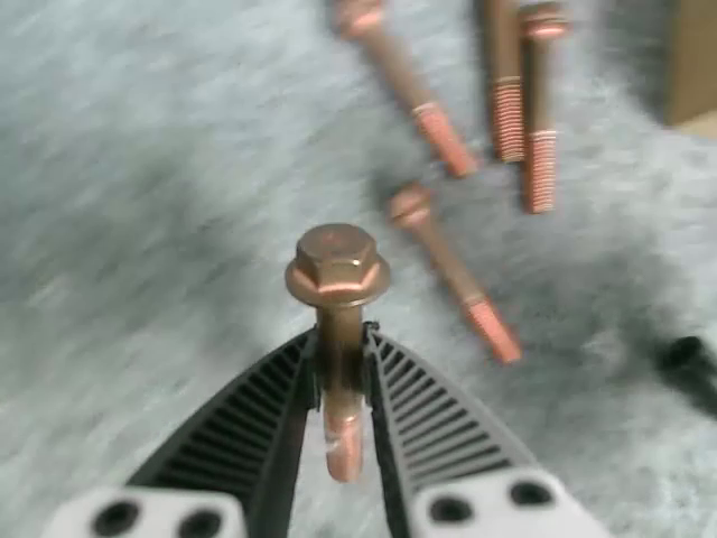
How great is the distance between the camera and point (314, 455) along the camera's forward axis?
0.179 meters

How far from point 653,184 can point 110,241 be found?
0.684 feet

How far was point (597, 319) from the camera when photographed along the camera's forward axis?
19.7 centimetres

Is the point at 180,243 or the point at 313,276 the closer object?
the point at 313,276

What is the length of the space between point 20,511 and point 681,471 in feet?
0.783

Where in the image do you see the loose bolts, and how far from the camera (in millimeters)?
(454, 275), 184 millimeters

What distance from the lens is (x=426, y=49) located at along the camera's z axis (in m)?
0.198

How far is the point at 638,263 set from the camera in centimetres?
20.0

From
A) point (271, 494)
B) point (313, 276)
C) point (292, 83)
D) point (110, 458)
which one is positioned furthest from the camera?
point (292, 83)

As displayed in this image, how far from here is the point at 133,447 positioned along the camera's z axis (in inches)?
6.75

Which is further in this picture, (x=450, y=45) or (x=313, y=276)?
(x=450, y=45)

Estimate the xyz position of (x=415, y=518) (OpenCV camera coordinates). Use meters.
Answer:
(0.008, 0.035, 0.072)

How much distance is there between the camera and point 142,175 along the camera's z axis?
18.0 cm

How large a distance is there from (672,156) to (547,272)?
7.3 centimetres

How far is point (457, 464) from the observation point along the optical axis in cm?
8.3

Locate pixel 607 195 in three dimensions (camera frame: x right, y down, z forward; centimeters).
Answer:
(9.9, -2.9, 20.1)

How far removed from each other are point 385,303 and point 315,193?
0.049 metres

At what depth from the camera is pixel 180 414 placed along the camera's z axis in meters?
0.175
